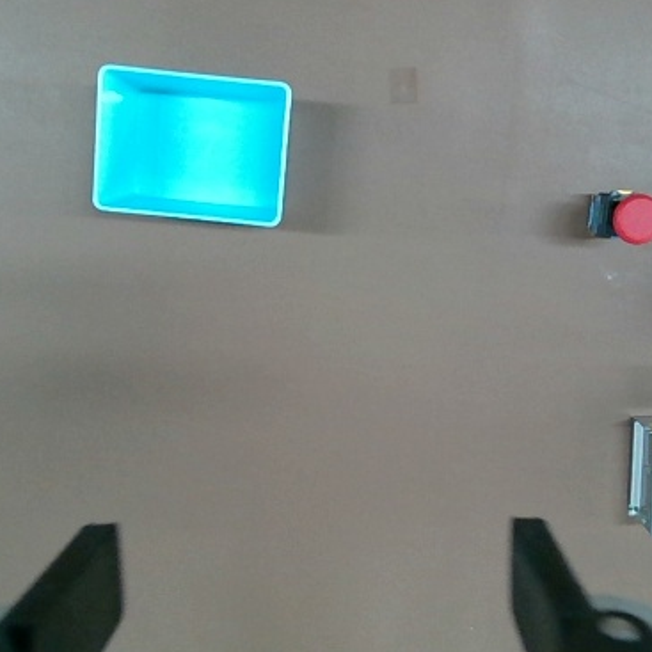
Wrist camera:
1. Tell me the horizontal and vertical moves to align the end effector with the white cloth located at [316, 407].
I can't spot any white cloth.
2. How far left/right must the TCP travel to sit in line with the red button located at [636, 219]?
right: 21.9 centimetres
